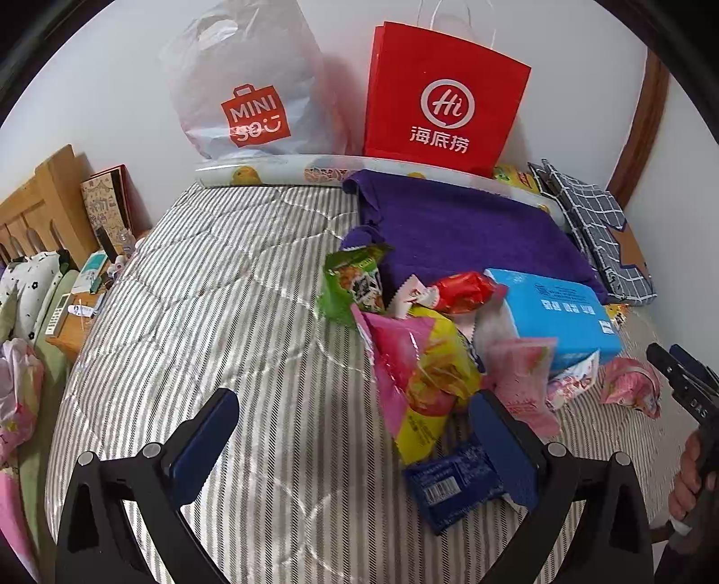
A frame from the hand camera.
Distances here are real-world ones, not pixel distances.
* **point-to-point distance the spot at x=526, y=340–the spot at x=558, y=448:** 10.9 centimetres.
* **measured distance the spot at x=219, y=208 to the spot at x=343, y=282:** 26.9 centimetres.
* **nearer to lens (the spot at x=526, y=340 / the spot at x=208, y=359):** The spot at x=526, y=340.
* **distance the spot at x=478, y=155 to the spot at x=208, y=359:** 47.0 centimetres.
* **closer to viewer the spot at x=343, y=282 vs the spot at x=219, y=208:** The spot at x=343, y=282.
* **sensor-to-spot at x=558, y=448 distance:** 6.0 centimetres.
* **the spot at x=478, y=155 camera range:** 37.1 centimetres.
